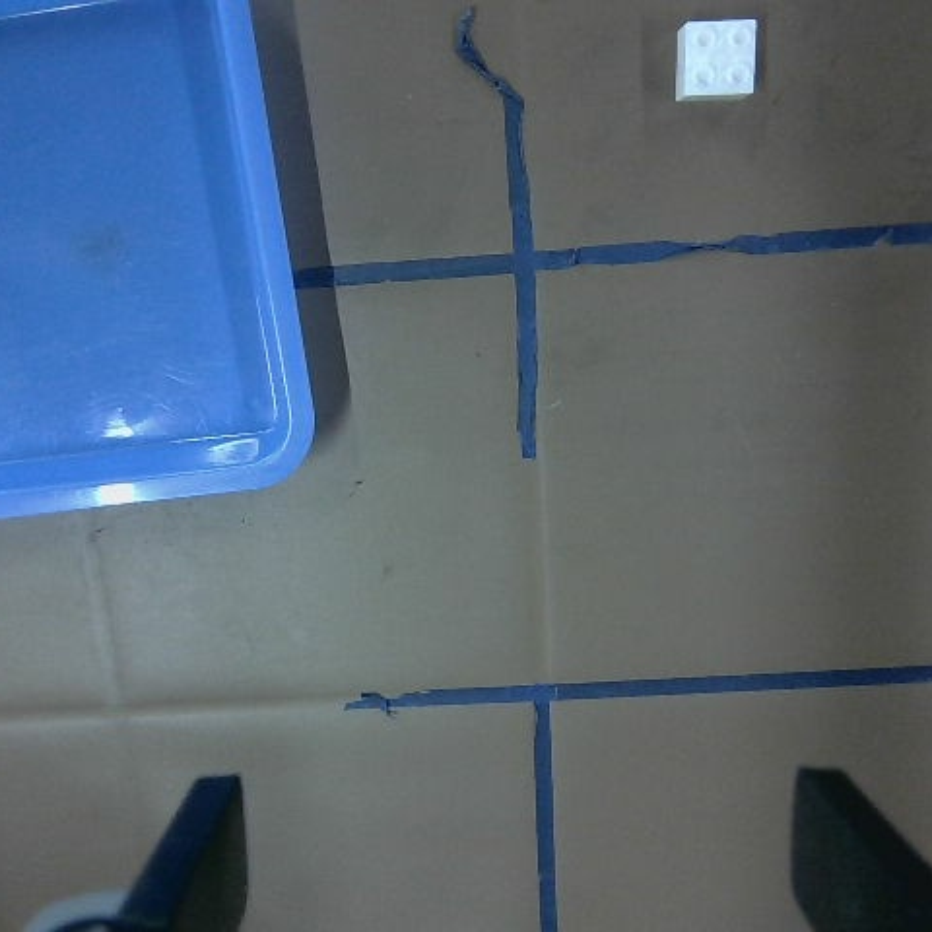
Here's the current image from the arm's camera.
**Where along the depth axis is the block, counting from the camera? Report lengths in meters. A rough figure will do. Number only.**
0.41

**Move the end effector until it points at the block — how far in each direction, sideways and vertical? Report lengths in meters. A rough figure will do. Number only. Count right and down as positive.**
(0.11, -0.22)

